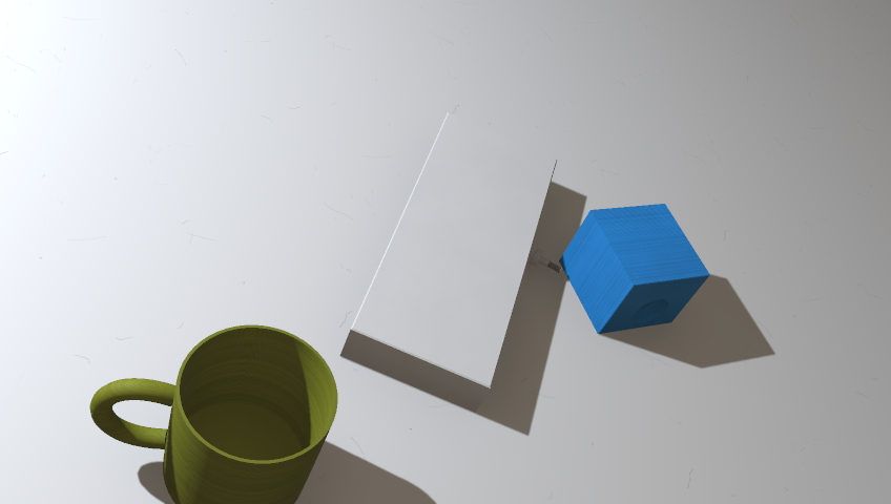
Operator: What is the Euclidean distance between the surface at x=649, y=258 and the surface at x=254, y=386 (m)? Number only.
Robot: 0.27
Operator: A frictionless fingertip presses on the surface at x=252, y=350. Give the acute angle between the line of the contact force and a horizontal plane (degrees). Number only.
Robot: 0
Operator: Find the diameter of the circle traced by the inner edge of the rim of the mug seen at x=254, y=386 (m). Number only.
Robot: 0.07
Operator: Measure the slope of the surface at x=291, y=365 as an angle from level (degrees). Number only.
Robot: 90
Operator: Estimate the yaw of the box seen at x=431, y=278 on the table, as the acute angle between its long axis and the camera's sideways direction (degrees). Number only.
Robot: 74
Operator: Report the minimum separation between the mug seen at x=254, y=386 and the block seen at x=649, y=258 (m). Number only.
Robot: 0.22
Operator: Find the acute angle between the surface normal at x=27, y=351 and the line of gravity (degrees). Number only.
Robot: 0
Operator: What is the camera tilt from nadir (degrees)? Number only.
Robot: 44
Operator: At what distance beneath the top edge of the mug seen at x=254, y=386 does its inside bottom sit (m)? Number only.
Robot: 0.07
